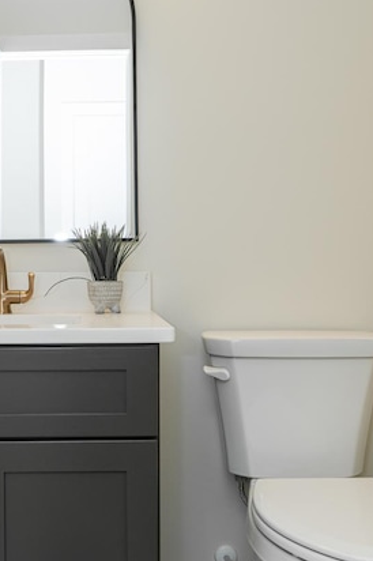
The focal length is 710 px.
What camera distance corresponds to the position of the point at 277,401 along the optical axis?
65.9 inches

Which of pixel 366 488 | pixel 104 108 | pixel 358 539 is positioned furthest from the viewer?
pixel 104 108

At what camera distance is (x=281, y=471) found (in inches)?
66.0

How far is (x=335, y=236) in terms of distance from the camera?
6.29 ft

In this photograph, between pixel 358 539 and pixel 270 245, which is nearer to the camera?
pixel 358 539

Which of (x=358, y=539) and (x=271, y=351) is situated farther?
(x=271, y=351)

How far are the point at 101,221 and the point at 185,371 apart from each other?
449mm

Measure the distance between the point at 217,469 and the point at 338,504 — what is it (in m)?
0.53

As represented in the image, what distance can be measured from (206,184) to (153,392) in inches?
29.0

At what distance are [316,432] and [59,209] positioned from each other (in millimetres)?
842

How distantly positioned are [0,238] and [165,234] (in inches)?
16.9

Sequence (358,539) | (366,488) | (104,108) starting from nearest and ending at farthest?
(358,539) → (366,488) → (104,108)

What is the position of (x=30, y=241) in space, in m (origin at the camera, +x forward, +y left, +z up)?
(1.82, 0.41, 0.10)

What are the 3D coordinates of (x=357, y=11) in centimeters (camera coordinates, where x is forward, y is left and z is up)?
(192, -43, 69)

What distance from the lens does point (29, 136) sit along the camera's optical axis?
1.83 metres

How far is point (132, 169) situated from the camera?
1.84 metres

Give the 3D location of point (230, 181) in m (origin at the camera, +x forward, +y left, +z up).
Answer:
(1.88, -0.11, 0.26)

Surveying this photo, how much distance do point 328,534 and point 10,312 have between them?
910 mm

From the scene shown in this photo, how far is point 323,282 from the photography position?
191 centimetres

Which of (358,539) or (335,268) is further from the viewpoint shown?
(335,268)

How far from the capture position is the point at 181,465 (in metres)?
1.87

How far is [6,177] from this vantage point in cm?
182

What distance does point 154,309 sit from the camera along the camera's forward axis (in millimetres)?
1864
